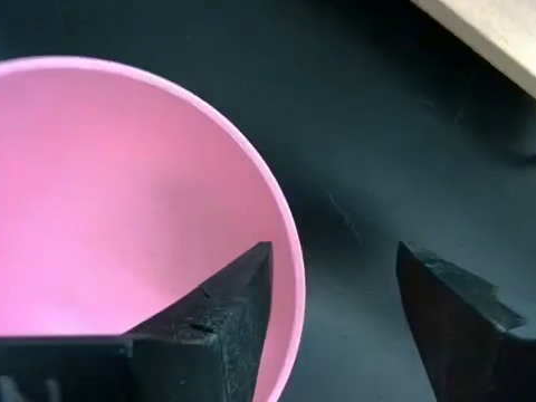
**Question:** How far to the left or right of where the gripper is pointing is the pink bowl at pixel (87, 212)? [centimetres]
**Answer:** 11.1 centimetres left

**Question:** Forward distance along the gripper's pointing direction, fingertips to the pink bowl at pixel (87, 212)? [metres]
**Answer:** 0.054 metres

